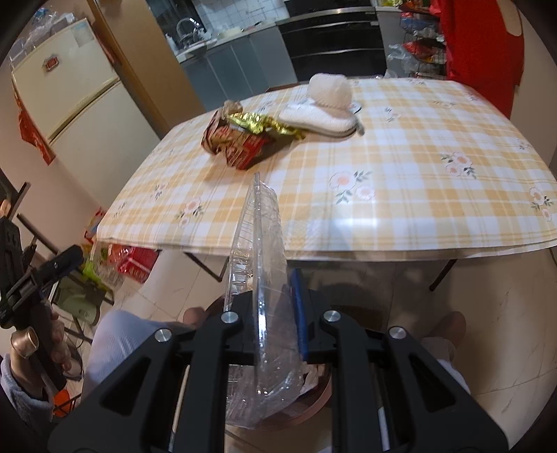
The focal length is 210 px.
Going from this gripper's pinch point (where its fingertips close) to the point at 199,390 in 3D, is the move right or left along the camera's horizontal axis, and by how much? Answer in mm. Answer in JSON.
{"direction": "left", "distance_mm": 23}

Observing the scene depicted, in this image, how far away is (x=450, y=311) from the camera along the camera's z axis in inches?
19.09

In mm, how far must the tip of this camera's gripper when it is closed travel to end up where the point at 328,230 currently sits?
140

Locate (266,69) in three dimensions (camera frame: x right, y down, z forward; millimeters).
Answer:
(-120, -1568, 1778)

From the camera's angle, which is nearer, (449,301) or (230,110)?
(230,110)

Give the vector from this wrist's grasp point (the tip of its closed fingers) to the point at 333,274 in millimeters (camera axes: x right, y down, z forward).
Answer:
(192, 144, 594)

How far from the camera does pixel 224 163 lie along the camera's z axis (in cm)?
42.9

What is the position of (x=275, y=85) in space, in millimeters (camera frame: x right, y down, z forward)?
(-33, -1455, 1926)

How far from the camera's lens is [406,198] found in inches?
9.44

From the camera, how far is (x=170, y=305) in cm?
85.5

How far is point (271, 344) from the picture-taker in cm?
7.4

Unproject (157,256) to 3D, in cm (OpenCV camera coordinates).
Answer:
(-69.2, 19.1, 107.3)

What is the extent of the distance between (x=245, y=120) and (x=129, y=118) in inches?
34.43

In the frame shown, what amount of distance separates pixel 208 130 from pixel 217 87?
1309 millimetres

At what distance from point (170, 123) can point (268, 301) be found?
1192mm

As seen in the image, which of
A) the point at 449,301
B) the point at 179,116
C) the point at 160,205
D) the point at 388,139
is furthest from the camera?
the point at 179,116

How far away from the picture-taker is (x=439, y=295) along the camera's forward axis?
0.533m

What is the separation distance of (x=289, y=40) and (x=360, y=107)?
1.781 metres

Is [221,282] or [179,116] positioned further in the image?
[179,116]

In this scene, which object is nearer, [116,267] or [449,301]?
[449,301]

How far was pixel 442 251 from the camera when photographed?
0.187 metres

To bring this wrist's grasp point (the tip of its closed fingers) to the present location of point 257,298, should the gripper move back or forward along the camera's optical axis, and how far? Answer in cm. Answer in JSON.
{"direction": "back", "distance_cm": 4.0}

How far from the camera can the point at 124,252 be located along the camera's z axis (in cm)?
89.5

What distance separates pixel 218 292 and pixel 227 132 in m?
0.670

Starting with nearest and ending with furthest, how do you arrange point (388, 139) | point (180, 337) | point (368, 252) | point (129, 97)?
point (180, 337) → point (368, 252) → point (388, 139) → point (129, 97)

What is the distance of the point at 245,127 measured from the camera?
331 mm

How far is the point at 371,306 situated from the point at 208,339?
2.214 feet
